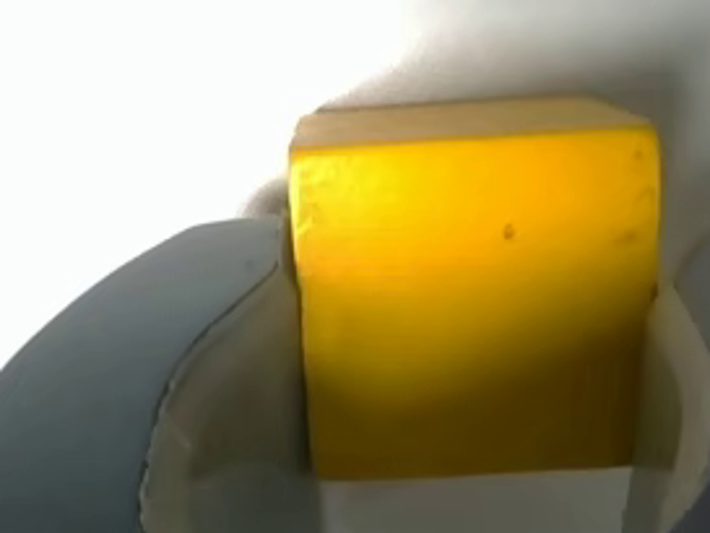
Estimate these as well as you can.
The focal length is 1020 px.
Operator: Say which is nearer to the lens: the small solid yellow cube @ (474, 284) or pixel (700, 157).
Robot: small solid yellow cube @ (474, 284)
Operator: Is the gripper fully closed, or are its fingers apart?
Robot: It's partly open, with the fingers apart on either side of a block.
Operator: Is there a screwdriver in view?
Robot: No, there's no screwdriver in view.
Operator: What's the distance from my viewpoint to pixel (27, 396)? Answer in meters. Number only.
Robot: 0.092
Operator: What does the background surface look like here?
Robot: Plain white to light grey
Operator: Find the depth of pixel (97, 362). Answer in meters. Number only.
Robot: 0.095
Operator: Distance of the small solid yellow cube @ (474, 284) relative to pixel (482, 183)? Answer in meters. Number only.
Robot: 0.011
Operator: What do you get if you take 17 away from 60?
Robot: Taking 17 away from 60 leaves 43.
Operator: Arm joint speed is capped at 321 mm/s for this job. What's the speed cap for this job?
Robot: 321 mm/s
